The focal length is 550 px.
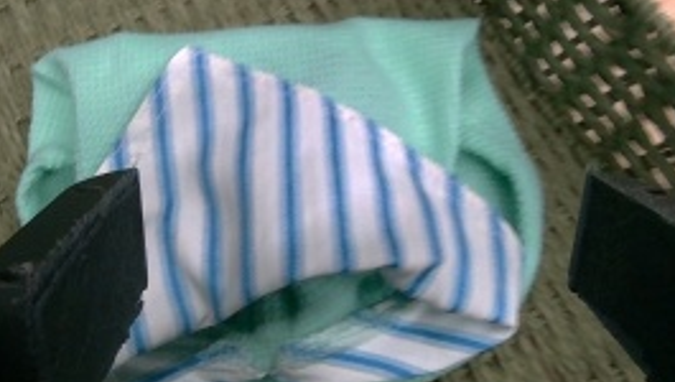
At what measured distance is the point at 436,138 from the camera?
191 mm

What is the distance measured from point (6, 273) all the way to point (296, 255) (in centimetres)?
9.8

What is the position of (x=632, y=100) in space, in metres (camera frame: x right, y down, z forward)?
(0.095, -0.029, 0.181)

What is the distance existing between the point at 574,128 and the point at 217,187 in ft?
0.453

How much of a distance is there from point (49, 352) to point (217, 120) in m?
0.110

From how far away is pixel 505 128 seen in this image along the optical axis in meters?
0.208

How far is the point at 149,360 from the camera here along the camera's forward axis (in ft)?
0.555

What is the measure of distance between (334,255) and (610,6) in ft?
0.374

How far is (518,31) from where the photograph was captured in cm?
21.5

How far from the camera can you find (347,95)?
0.604ft

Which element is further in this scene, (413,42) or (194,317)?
(413,42)

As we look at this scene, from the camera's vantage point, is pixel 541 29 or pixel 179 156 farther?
pixel 541 29

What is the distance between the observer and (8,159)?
19.5cm

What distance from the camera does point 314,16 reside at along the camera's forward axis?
0.227 m

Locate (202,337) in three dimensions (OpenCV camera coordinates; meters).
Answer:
(-0.042, 0.045, 0.172)

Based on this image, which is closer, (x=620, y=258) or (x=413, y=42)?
(x=620, y=258)

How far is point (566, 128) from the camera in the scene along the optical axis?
8.62 inches

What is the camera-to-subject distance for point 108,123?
17.5cm

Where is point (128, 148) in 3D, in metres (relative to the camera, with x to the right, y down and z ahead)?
(-0.065, -0.013, 0.168)

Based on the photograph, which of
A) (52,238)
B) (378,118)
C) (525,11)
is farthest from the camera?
(525,11)

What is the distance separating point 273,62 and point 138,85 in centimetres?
4.5

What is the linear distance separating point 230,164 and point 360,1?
0.106m

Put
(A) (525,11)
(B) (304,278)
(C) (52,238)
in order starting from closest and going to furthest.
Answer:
1. (C) (52,238)
2. (B) (304,278)
3. (A) (525,11)
